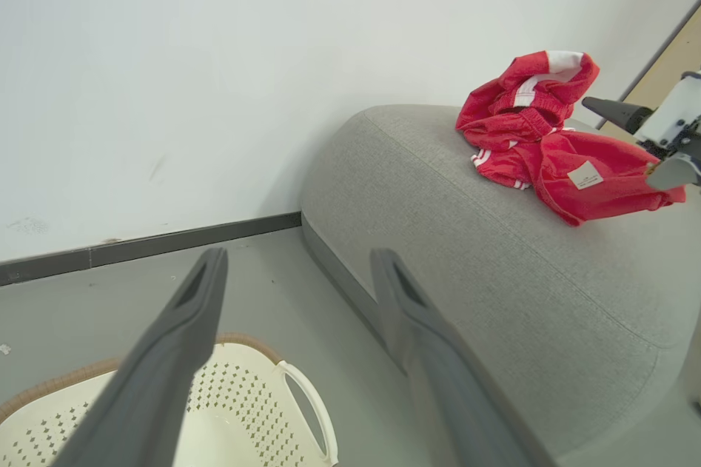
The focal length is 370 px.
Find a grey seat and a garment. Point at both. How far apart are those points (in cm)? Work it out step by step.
Grey seat: at (568, 301), depth ≈ 37.6 cm
Garment: at (582, 168), depth ≈ 39.9 cm
Offset in the image plane ≈ 14.6 cm
Depth offset = 39.9 - 37.6 = 2.3 cm
Straight-line distance = √(offset in the image plane² + depth offset²) = √(14.6² + 2.3²) = 14.8 cm
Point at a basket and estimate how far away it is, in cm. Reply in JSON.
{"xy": [246, 437], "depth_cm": 43.9}
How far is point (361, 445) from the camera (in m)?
0.499
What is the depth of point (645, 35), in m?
1.195
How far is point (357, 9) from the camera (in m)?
0.527
